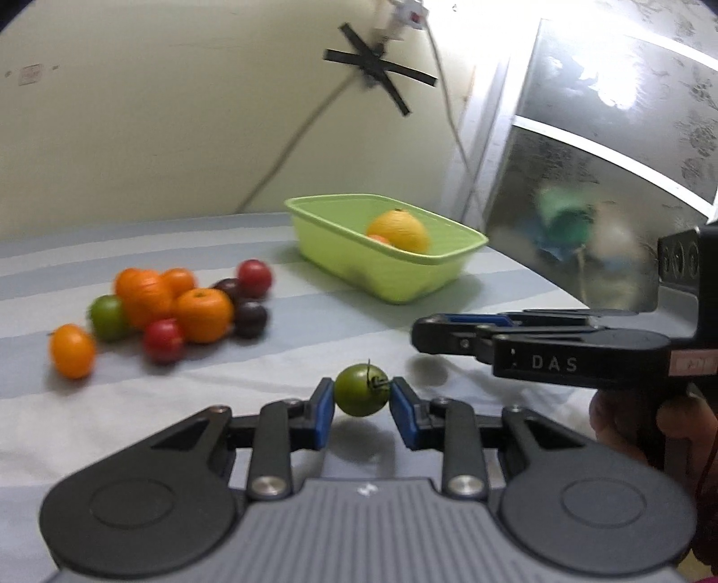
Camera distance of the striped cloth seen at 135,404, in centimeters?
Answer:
13.7 cm
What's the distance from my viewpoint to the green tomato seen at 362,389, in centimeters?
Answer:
13.9 cm
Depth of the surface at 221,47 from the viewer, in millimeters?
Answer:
291 mm
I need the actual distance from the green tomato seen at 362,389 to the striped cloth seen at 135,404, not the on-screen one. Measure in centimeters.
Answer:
11.9 cm
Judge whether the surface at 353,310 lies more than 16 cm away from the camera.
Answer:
yep
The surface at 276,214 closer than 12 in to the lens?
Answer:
nope
